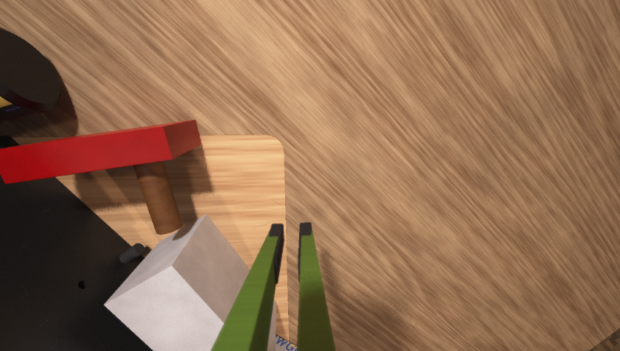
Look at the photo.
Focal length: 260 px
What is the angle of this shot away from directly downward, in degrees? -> 17
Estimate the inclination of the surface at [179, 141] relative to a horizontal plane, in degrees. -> 90
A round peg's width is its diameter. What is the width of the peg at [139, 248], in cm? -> 1
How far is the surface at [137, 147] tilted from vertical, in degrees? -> 90
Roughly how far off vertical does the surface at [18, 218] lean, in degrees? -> 0
